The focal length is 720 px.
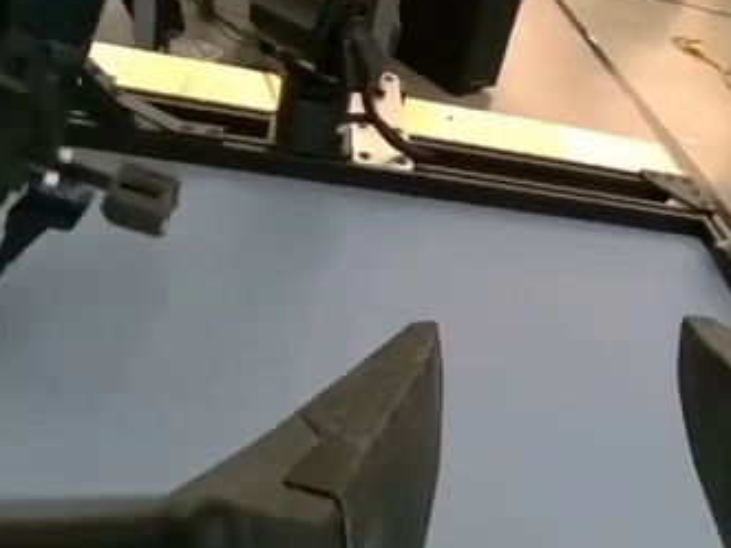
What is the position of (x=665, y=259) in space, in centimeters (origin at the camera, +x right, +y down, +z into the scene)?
(25.9, -1.2, 58.7)

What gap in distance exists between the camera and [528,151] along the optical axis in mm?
670

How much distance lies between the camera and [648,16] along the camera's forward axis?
4.331m

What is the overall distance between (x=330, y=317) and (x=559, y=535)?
0.191 m

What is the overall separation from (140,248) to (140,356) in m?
0.097

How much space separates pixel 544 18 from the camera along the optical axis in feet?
12.547

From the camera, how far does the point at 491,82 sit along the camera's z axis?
2.880m

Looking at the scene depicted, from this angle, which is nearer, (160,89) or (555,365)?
(555,365)

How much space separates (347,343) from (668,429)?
0.208m

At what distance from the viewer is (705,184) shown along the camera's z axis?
263.8cm

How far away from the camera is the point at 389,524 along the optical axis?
3.06 inches

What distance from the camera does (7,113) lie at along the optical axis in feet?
1.085

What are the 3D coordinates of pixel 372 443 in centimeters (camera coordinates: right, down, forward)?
(0.1, 1.6, 7.0)

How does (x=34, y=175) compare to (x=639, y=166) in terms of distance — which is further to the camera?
(x=639, y=166)

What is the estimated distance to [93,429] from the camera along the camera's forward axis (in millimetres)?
377

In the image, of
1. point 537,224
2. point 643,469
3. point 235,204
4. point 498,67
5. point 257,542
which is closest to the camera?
point 257,542

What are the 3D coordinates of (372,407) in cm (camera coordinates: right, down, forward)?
(0.1, 1.4, 7.7)

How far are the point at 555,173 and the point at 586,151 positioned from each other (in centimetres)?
7.2

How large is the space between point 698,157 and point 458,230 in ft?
8.739

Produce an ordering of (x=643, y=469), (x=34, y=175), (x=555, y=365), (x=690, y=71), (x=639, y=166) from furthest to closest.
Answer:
(x=690, y=71), (x=639, y=166), (x=555, y=365), (x=643, y=469), (x=34, y=175)

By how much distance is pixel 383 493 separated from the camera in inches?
2.91

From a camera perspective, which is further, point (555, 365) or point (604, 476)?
point (555, 365)

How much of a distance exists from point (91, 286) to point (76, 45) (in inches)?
6.14
